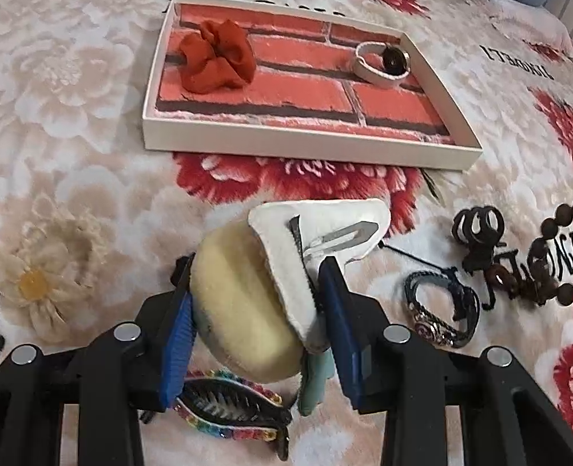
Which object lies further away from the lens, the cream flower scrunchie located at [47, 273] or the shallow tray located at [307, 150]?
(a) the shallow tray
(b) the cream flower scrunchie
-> a
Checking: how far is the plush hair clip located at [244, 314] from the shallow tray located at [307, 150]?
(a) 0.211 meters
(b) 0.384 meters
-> a
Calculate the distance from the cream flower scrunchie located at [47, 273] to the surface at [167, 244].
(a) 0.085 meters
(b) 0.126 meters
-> a
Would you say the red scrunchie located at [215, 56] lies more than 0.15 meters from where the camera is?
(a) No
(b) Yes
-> b
